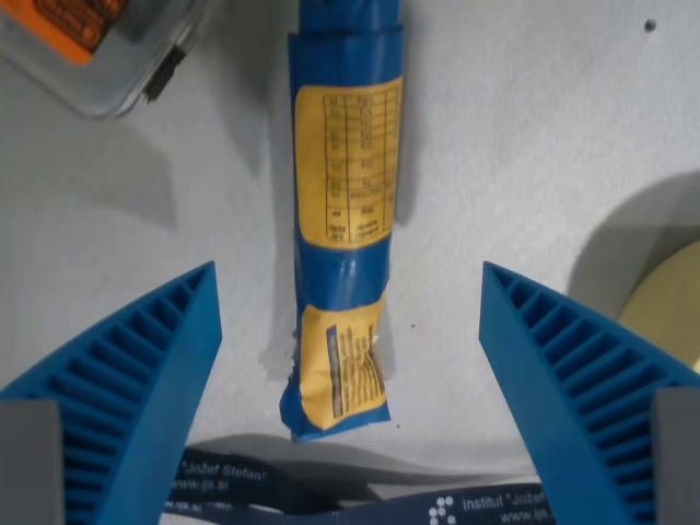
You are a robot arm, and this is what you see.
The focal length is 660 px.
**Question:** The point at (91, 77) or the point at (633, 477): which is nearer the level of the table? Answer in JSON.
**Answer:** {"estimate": "point at (91, 77)"}

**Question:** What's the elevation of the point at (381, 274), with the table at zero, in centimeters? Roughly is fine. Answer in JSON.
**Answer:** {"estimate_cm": 3}

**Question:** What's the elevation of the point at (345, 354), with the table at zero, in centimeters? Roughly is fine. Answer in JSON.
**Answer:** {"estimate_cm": 3}

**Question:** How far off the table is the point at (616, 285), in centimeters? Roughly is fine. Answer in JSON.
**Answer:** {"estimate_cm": 0}

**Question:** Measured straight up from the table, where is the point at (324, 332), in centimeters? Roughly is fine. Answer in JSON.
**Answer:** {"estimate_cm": 3}

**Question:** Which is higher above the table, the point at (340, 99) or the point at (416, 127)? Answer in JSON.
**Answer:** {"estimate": "point at (340, 99)"}

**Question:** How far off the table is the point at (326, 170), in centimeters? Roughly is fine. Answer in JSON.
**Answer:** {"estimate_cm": 3}

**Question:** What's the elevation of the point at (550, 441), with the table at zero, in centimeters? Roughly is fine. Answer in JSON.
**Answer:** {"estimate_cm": 13}

